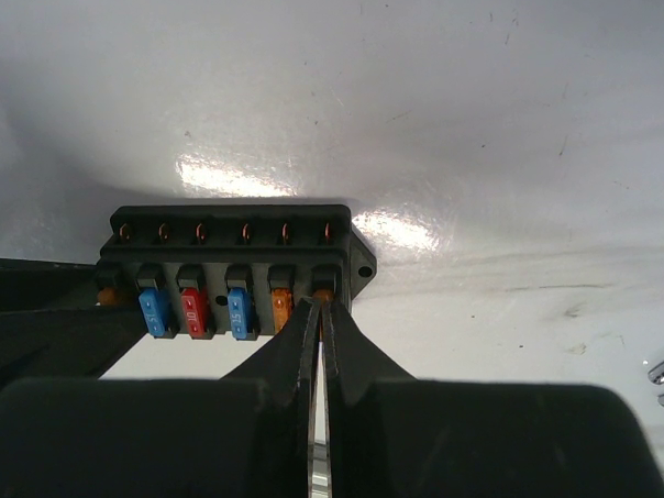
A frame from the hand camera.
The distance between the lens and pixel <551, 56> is 13 centimeters.
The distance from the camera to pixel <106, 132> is 16 centimeters.
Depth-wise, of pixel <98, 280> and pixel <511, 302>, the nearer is pixel <98, 280>.
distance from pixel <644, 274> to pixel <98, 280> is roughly 21 centimeters
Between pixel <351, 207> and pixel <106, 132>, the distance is 9 centimeters.
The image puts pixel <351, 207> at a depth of 17 centimeters.
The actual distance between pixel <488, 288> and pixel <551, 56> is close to 9 centimeters.
